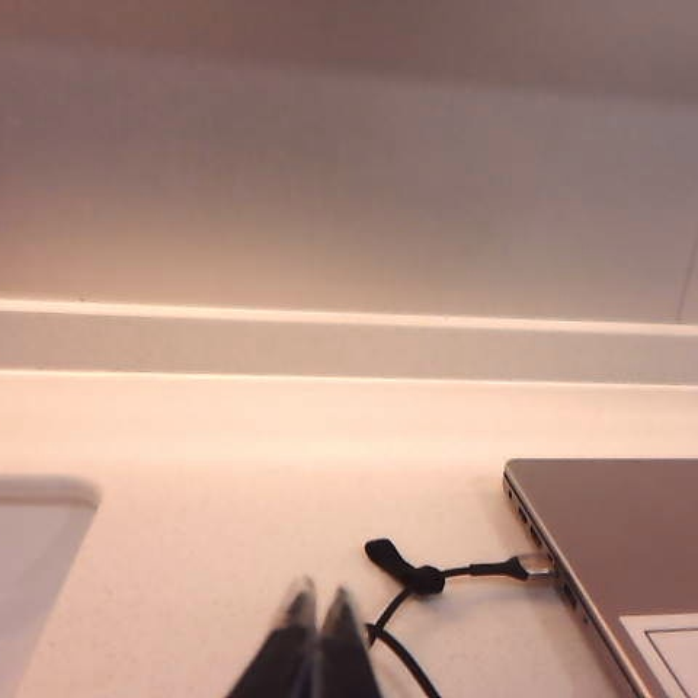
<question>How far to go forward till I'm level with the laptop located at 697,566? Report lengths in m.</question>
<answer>0.16 m</answer>
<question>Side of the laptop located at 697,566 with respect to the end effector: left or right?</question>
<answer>right</answer>
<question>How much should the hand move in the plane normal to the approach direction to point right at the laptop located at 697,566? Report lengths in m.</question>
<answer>right by 0.15 m and down by 0.16 m</answer>
